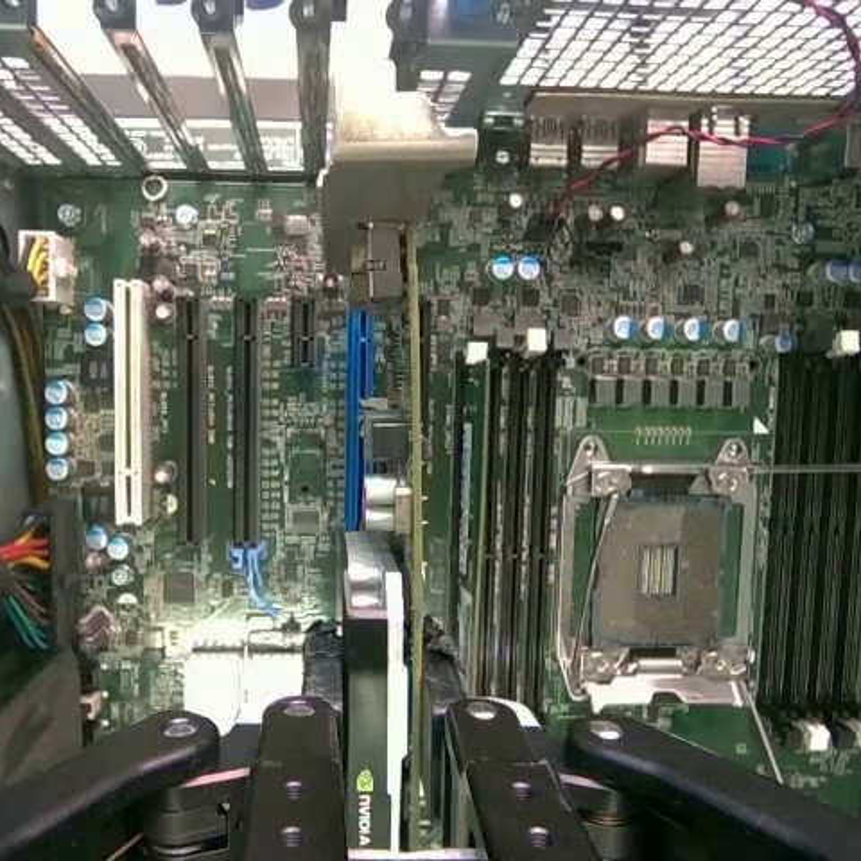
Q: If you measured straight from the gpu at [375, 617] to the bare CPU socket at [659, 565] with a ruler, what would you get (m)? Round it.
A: 0.18 m.
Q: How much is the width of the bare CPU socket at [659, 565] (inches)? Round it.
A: 2 in.
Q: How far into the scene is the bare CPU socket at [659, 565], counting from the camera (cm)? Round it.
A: 27 cm.
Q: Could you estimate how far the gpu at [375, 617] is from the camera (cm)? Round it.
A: 13 cm.
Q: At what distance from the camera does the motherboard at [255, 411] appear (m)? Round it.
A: 0.26 m.
